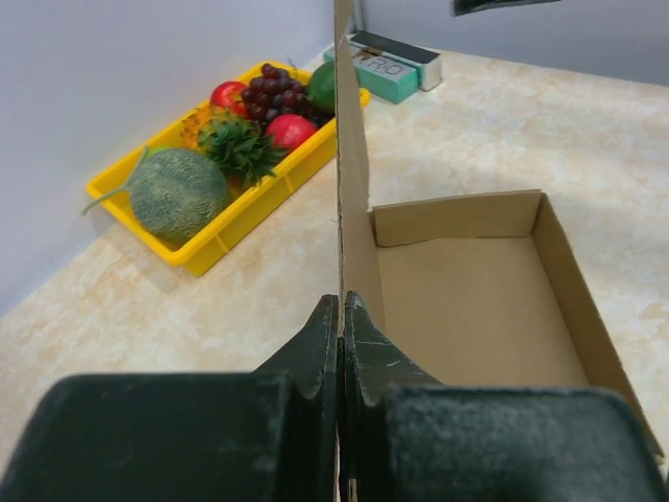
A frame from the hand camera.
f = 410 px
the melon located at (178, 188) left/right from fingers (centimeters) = 19.0 to the left
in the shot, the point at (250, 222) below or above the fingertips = above
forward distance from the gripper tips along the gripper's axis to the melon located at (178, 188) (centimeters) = 27.5
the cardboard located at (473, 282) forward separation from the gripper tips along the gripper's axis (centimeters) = 17.4
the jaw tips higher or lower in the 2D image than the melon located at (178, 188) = lower
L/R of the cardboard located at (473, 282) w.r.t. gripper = right
